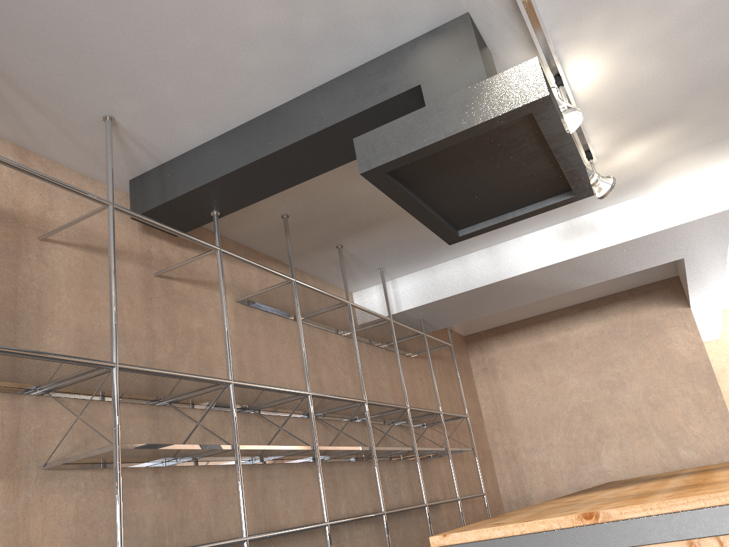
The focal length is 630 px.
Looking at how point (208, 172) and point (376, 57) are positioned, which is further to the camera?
point (208, 172)

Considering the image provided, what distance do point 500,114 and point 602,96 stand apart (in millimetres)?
1272

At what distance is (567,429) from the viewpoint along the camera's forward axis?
19.8 feet

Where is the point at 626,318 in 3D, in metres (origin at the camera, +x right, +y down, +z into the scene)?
(2.50, 0.44, 6.02)

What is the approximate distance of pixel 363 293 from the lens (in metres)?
4.54

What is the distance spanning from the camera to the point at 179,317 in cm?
286

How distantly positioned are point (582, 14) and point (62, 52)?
5.71 ft

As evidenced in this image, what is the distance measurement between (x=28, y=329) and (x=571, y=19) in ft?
7.13

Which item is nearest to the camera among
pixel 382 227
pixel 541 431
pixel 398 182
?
pixel 398 182

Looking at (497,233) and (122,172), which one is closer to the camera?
(122,172)

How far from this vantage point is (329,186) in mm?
3053

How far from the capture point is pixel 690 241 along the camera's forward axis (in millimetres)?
3971

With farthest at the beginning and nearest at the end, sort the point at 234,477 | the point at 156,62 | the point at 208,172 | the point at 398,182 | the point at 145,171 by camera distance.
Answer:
the point at 234,477 > the point at 145,171 > the point at 208,172 > the point at 156,62 > the point at 398,182

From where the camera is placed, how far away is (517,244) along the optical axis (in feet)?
13.4

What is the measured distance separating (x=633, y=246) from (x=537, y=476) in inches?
119

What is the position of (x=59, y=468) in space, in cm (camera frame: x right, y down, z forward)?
(-101, 65, 210)

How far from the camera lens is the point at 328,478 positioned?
354 cm

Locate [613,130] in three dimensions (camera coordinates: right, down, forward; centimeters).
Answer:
(119, -67, 301)

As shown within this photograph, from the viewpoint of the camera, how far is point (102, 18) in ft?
6.16

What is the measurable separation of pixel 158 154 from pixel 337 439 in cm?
201

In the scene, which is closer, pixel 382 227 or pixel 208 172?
pixel 208 172

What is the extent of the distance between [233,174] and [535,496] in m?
4.86

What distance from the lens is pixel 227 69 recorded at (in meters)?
2.17
